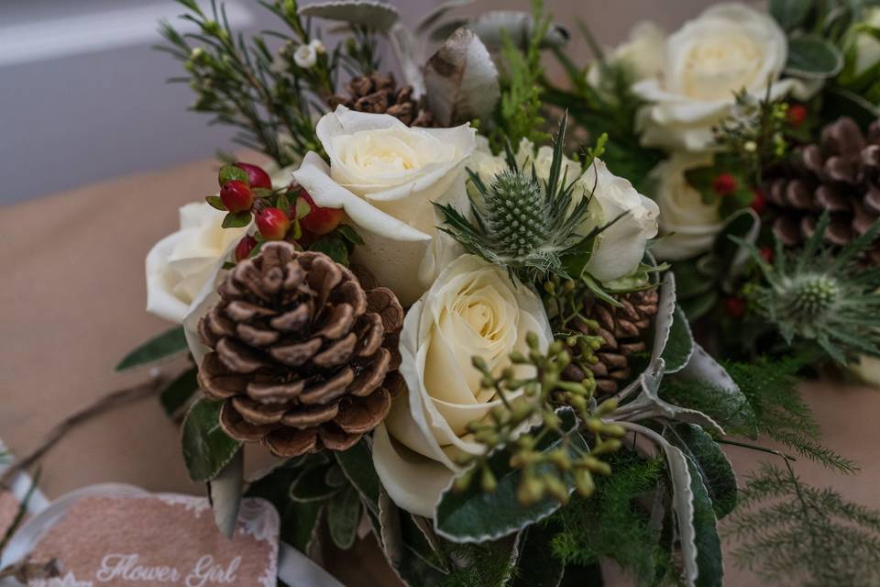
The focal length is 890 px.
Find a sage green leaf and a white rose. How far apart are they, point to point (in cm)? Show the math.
Sage green leaf: pixel (500, 502), depth ≈ 21.8 cm
White rose: pixel (450, 376), depth ≈ 23.2 cm
Difference across the image ≈ 3.2 cm
Depth difference = 23.2 - 21.8 = 1.4 cm
Distance = √(difference across the image² + depth difference²) = √(3.2² + 1.4²) = 3.5 cm
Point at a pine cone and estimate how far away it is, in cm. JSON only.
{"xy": [300, 352], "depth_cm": 21.4}
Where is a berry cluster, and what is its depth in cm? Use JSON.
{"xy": [269, 208], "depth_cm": 24.4}
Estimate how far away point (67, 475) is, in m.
0.34
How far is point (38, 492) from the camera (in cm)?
33.2
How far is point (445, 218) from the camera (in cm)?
24.6
